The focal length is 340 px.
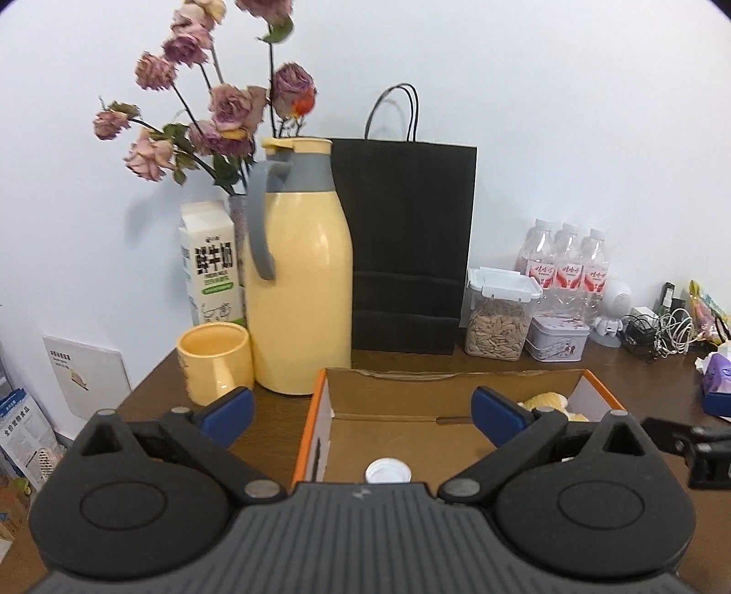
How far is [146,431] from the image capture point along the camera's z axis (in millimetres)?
80

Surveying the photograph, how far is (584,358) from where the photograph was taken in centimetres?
52.8

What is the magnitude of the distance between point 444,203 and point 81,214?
84.8cm

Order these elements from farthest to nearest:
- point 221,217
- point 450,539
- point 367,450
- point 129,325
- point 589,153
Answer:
point 129,325, point 589,153, point 221,217, point 367,450, point 450,539

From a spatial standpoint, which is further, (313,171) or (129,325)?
(129,325)

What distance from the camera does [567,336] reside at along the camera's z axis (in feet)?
1.65

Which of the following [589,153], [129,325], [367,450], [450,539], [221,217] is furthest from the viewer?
[129,325]

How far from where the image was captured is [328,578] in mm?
38

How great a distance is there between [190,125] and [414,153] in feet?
1.16

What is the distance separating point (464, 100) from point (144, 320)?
2.751ft

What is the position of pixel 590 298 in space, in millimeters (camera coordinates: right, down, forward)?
(444, -14, 561)

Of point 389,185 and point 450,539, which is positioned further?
point 389,185

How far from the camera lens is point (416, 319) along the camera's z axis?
0.53 meters

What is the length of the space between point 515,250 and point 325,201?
397 mm

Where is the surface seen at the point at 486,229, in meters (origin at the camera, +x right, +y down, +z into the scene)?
(0.226, -0.139, 0.587)

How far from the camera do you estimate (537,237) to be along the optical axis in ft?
1.84

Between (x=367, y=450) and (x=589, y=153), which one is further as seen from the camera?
(x=589, y=153)

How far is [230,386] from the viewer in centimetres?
34.1

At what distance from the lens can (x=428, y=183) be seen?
0.46 metres

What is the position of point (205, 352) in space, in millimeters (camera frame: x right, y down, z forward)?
(-212, 62, 421)

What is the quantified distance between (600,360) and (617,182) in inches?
14.21

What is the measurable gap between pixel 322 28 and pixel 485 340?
624 millimetres

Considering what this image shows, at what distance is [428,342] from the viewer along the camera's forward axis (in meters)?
0.54
